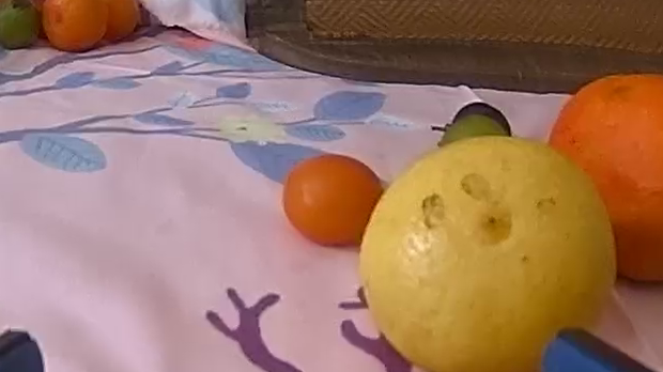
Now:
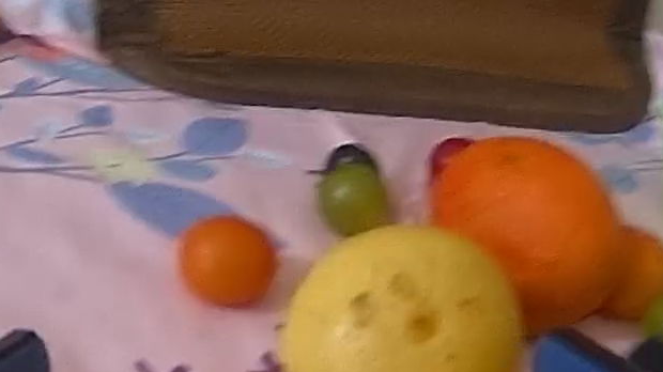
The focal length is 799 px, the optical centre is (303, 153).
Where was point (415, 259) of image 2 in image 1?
[489, 161]
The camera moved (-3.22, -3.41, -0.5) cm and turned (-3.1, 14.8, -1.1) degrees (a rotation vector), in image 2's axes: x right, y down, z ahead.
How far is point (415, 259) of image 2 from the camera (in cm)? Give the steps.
Same point in image 1: (489, 161)
Lens distortion: small
Corrected for the turn = (489, 161) rotated by (3.1, -14.8, 1.1) degrees = (280, 119)
Parallax in y = 119 - 259 = -140 px
Pixels from centre = 119 - 153 = -34 px
Depth = (focal length · move down - pixels from centre · move ahead) / parallax = (799 · (-3.41) - (-34) · (-0.5)) / (-140) = (-2724.59 - 17) / (-140) = -2741.59 / (-140) = 19.6 cm
